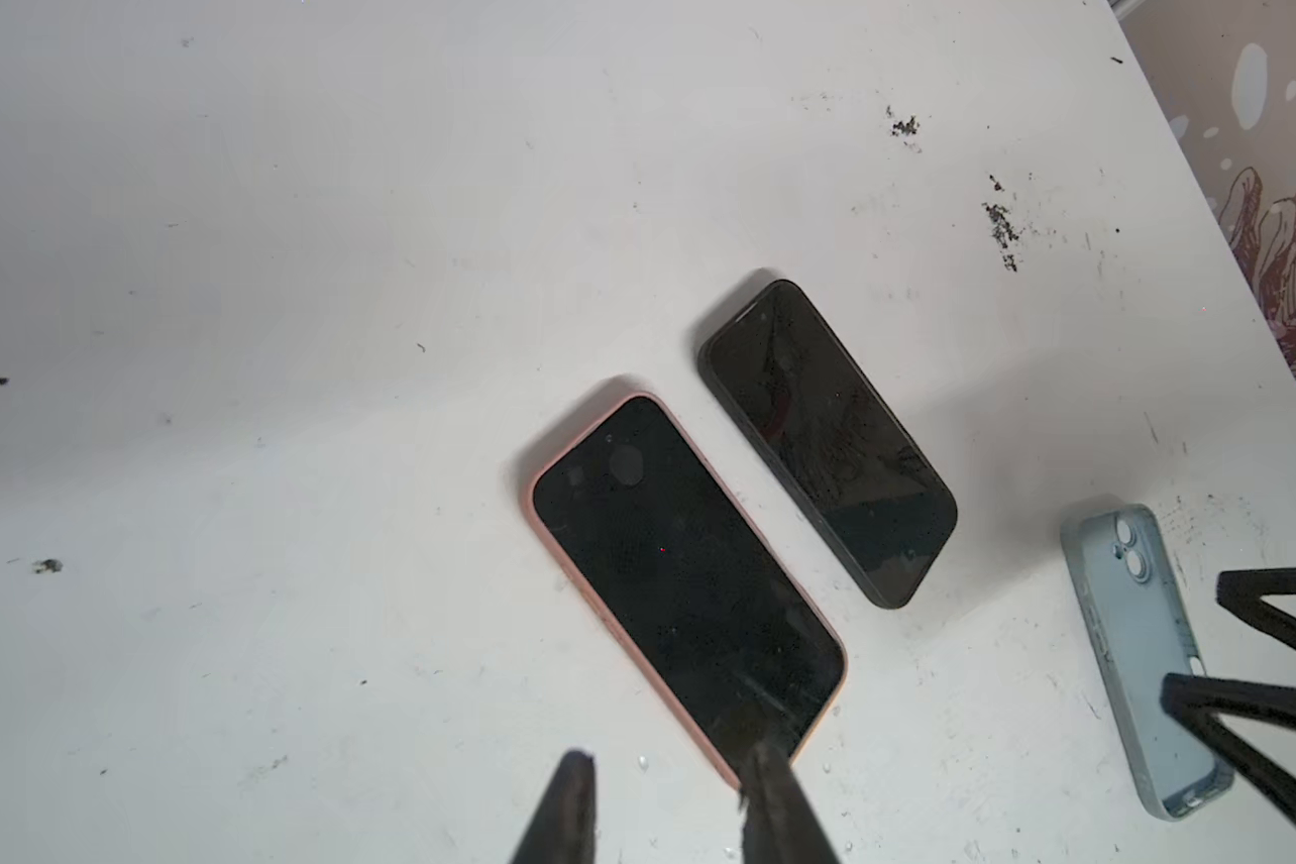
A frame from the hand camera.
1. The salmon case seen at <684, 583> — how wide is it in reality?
about 6.9 centimeters
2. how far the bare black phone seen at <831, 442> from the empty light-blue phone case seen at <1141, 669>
about 23.1 centimeters
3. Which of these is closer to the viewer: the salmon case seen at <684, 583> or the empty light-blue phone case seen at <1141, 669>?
the salmon case
